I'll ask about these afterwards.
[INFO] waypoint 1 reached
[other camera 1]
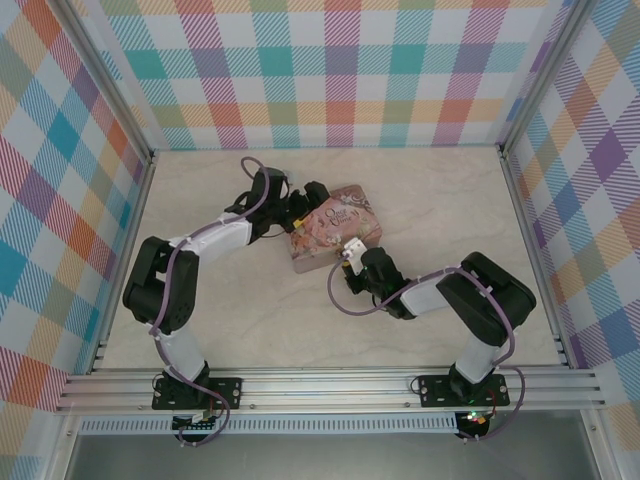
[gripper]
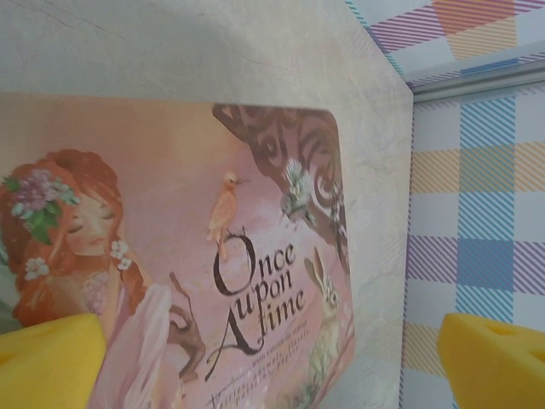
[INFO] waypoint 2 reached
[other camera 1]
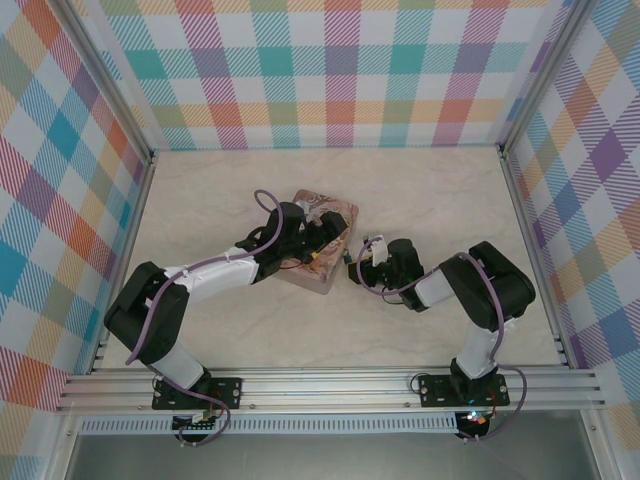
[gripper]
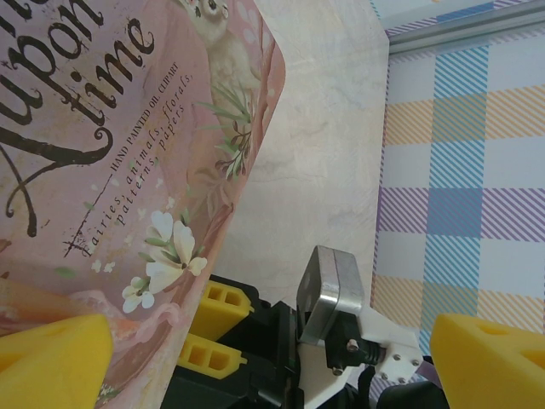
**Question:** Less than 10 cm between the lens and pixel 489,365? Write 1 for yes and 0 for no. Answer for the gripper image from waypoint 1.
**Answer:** 1

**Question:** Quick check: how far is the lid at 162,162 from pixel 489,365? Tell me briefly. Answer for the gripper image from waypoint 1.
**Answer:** Looks like 11.0 cm.

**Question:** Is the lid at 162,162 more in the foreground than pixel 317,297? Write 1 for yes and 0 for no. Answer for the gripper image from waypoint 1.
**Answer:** 1

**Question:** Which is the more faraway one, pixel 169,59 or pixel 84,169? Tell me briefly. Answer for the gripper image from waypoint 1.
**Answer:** Pixel 169,59, by depth.

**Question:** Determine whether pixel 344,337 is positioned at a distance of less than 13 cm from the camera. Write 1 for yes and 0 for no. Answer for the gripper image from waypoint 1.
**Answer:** 0

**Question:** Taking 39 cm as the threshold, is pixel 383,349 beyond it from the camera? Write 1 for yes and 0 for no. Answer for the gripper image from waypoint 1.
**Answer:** 1

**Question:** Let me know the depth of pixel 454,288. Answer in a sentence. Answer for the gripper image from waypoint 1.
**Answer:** Its depth is about 63.1 cm.

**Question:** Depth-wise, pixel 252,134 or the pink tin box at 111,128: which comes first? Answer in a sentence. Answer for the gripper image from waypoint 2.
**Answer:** It looks like the pink tin box at 111,128 is nearer.

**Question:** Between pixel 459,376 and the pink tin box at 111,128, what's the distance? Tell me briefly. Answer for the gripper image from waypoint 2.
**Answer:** Estimated: 11.8 cm.

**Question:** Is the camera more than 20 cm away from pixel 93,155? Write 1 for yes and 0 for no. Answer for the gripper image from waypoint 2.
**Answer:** 0

